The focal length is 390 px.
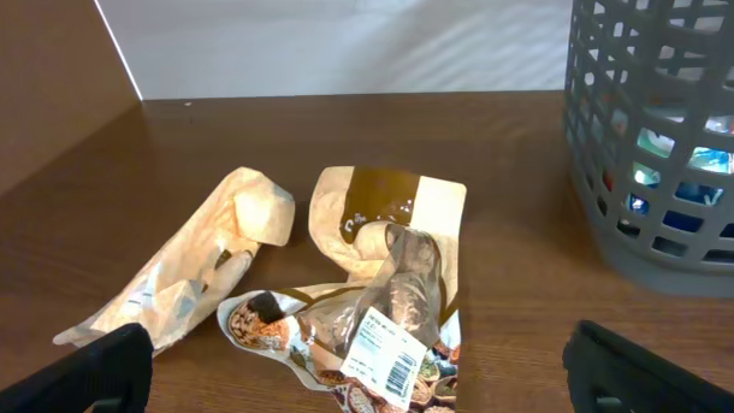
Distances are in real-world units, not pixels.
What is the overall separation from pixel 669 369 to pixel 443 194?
10.38 inches

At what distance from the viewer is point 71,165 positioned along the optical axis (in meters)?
0.526

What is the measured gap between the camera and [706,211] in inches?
8.63

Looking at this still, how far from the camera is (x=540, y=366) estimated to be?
243mm

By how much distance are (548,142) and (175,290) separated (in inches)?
16.23

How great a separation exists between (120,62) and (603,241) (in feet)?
2.442

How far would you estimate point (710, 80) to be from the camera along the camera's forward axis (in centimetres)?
18.1

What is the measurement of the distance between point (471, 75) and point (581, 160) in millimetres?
275

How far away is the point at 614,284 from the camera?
286mm

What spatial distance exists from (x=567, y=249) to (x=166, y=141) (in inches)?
20.66

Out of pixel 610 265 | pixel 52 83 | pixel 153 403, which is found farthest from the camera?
pixel 52 83

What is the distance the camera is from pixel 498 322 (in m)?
0.272

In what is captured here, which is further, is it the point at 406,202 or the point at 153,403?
the point at 406,202

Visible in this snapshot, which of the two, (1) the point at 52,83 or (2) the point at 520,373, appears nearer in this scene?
(2) the point at 520,373

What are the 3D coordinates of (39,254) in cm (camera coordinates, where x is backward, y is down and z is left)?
(-38.4, 4.7, 32.1)

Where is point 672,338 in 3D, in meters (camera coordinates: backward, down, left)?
(-0.248, 0.086, -0.198)

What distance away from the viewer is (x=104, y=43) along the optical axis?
0.620 meters

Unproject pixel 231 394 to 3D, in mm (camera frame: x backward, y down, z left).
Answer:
(-250, 120, 87)

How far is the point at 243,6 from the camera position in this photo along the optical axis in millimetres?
572

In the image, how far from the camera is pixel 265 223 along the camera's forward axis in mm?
334

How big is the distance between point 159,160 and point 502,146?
43.4 cm

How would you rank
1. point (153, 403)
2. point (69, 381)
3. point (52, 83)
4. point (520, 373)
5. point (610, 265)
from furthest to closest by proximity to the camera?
1. point (52, 83)
2. point (610, 265)
3. point (520, 373)
4. point (153, 403)
5. point (69, 381)

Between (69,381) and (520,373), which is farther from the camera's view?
(520,373)
